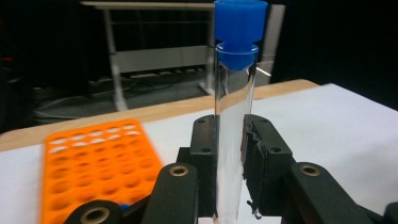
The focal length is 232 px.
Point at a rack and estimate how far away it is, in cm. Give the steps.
Pixel: (97, 163)
Opposite edges: (43, 196), (147, 137)
Apparent span = √((147 − 43)² + (196 − 137)²) = 120 px
Real span ≈ 13.1 cm
Distance from the camera = focal length × real span ÷ apparent span = 232 × 13.1 ÷ 120 = 25.3 cm
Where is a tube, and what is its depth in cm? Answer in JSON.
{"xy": [233, 121], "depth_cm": 7.9}
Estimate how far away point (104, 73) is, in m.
1.986
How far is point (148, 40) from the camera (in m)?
1.881
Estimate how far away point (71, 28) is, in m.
1.330
